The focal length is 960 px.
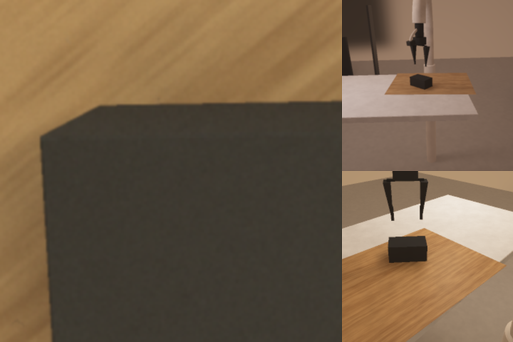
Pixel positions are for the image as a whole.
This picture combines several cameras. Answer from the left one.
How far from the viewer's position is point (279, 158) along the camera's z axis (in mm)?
195

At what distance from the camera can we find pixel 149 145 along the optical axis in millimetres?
199

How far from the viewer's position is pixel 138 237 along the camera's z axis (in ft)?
0.667

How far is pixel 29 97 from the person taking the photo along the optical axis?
0.847 feet

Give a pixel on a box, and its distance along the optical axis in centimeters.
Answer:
[330,278], 19.9 centimeters
